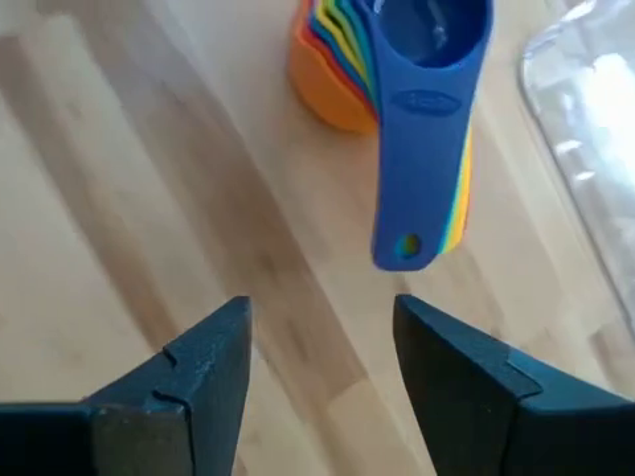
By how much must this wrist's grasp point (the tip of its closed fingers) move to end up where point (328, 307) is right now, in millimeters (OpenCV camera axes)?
(3, 18, 118)

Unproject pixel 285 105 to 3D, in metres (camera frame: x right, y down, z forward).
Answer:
(-0.017, -0.068, 0.220)

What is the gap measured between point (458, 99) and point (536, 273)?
0.487 feet

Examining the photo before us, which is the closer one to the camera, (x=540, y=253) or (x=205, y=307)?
(x=205, y=307)

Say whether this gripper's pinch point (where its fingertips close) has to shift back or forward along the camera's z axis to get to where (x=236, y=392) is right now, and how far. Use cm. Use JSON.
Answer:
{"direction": "back", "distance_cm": 2.6}

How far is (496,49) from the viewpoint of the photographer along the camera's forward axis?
26.0cm

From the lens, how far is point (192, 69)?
0.674 feet

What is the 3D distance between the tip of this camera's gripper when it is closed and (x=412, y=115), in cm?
8.8

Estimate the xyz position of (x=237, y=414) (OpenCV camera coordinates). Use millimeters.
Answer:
(-17, 36, 87)

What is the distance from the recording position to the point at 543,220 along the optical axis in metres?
0.270

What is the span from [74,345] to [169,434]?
170 millimetres

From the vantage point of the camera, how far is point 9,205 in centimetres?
18.0

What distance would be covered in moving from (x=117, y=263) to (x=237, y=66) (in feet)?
0.372

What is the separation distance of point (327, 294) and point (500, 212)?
117 mm

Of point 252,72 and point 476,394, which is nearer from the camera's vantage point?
point 476,394

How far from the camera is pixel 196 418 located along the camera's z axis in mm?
59

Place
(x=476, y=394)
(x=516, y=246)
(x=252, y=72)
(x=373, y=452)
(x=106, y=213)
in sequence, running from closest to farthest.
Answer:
(x=476, y=394), (x=106, y=213), (x=252, y=72), (x=373, y=452), (x=516, y=246)

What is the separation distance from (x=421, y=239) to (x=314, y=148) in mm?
82

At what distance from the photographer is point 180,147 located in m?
0.204

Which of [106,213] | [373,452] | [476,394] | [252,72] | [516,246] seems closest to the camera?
[476,394]

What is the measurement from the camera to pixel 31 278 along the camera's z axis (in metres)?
0.183

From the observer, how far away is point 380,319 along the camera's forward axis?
0.236 meters

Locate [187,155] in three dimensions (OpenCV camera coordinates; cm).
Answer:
(-6.4, -4.0, 20.5)

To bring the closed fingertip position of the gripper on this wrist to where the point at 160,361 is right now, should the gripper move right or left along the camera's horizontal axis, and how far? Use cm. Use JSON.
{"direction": "left", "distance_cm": 2.8}

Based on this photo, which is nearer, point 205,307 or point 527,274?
point 205,307

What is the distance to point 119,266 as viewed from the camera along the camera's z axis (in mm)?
195

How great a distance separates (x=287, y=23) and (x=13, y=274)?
7.08 inches
